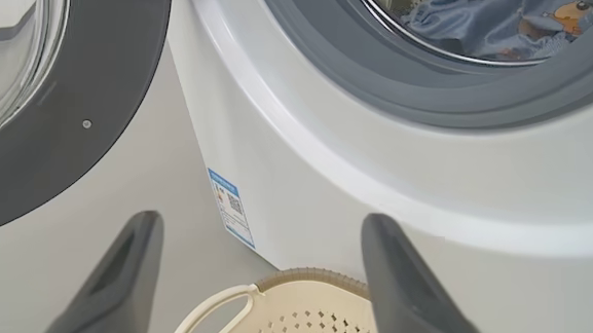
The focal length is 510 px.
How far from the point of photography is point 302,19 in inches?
15.19

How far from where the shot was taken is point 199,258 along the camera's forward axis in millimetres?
667

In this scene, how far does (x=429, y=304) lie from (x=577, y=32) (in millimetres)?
364

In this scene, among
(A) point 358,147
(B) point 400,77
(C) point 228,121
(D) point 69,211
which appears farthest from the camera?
(D) point 69,211

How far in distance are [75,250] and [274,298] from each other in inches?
14.64

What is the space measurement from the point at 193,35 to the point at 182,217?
333 millimetres

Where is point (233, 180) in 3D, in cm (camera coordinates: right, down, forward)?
(-7.6, 1.7, 59.0)

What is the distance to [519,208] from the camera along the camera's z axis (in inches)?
12.75

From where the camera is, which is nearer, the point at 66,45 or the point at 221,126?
the point at 66,45

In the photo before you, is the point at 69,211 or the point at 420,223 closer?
the point at 420,223

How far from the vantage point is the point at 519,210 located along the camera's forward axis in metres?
0.325

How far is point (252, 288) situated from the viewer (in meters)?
0.446

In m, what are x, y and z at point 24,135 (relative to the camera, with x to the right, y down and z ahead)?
(-0.233, -0.026, 0.406)

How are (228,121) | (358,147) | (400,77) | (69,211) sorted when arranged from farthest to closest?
(69,211), (228,121), (358,147), (400,77)

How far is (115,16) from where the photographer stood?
0.398 meters

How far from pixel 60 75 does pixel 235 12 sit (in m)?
0.160

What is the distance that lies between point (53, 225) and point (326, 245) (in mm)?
478

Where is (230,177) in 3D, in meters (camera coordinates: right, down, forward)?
(-0.080, 0.014, 0.596)

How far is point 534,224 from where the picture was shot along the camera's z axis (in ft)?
1.043

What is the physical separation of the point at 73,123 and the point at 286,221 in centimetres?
23.8

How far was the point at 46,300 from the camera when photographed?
2.007 ft

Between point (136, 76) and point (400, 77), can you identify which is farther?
point (136, 76)

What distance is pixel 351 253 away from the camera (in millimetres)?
463
